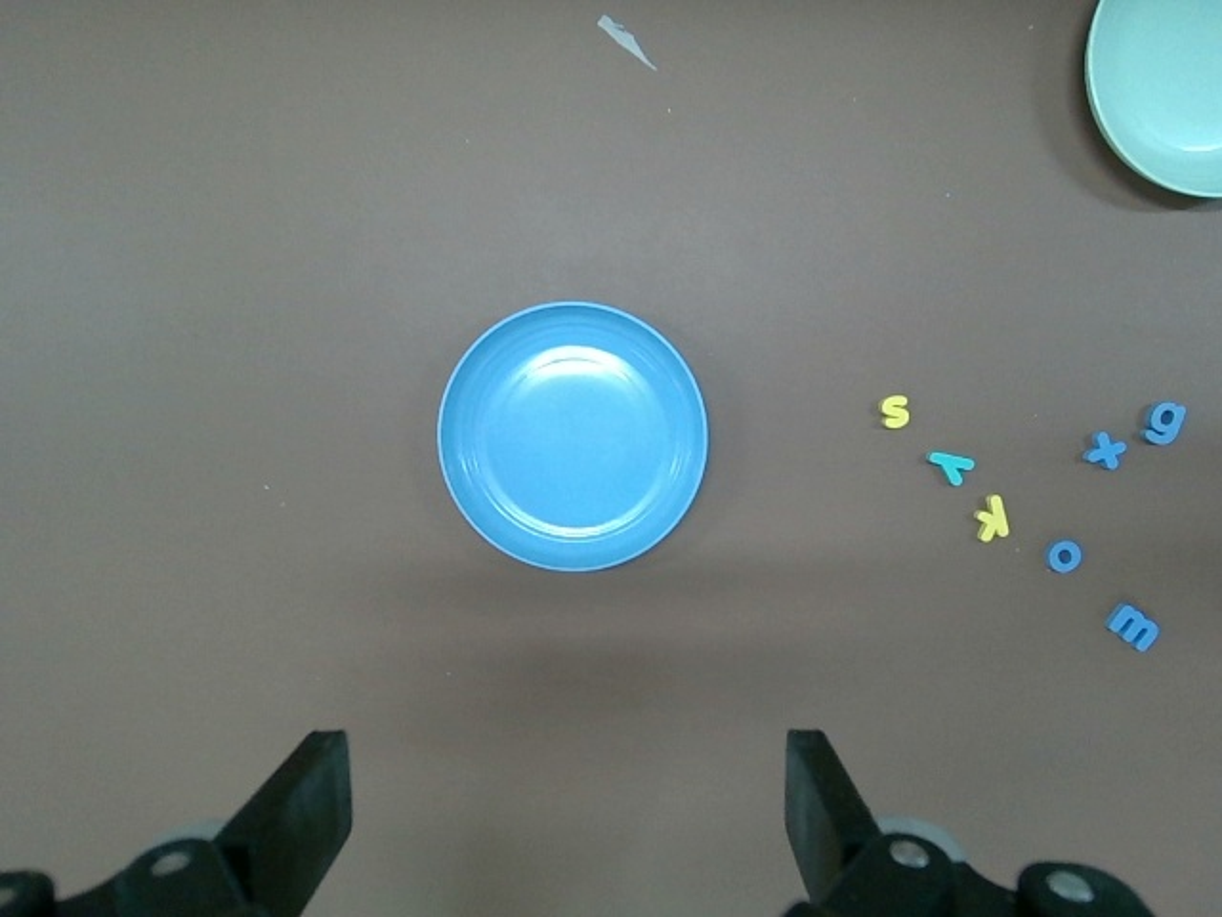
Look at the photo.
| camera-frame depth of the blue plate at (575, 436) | 22.1 in. |
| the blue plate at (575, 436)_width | 7.8 in. |
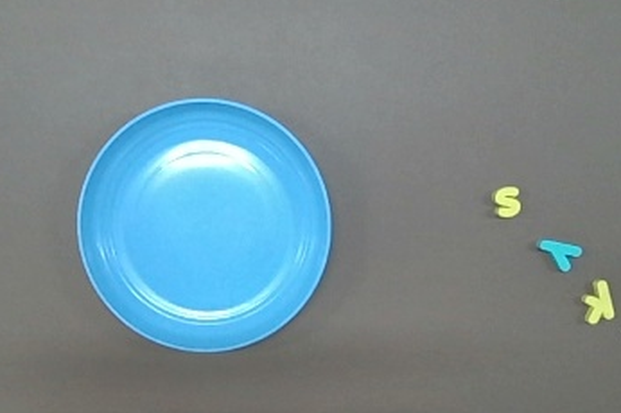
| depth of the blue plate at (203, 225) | 22.0 in. |
